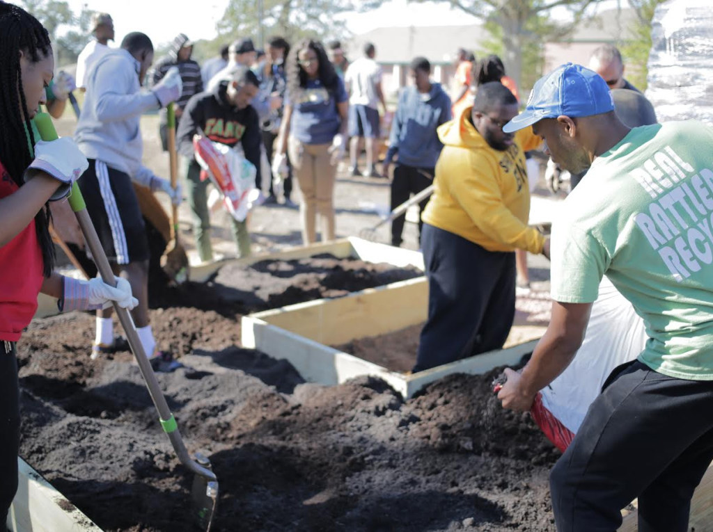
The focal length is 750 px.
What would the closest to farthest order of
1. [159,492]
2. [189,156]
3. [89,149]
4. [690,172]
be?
[690,172], [159,492], [89,149], [189,156]

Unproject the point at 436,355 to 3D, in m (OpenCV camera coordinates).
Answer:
(0.49, 0.55, 4.58)

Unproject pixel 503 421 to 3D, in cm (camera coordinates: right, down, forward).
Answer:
(74, 79, 380)

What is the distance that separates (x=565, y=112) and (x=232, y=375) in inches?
118

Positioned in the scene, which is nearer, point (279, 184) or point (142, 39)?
point (142, 39)

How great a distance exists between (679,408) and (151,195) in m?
4.43

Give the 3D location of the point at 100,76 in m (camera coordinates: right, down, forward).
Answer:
(-1.56, -1.15, 4.56)

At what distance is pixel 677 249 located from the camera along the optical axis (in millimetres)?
2043

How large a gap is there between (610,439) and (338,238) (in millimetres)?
7077

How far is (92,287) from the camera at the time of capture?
8.89 ft

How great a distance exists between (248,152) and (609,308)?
4.21m

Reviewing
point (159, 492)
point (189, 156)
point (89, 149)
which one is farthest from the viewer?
point (189, 156)

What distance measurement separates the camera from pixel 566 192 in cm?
1249

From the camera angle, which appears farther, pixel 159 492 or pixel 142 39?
pixel 142 39

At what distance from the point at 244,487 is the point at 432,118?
5250 mm

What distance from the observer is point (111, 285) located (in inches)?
114

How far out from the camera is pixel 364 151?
1697 centimetres

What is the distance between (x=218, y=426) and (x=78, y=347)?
164 centimetres

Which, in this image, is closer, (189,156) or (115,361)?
(115,361)

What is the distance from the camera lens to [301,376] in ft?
16.1

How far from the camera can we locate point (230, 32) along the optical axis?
2470cm

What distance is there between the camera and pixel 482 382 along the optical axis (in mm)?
4168

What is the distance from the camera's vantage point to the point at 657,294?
6.89 feet
